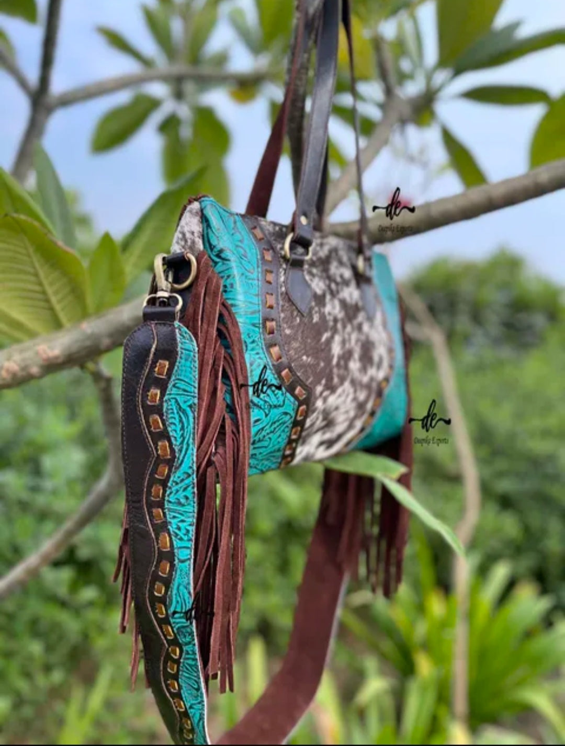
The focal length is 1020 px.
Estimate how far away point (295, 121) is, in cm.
107.3
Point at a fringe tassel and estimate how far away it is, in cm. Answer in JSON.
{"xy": [218, 472], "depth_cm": 82.1}
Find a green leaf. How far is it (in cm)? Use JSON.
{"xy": [505, 48], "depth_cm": 123.5}
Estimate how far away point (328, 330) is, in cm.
93.8
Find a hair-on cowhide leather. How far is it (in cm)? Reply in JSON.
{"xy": [321, 339], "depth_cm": 92.8}
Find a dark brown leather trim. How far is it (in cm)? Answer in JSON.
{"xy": [277, 335], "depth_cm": 87.3}
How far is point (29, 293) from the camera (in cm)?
99.7
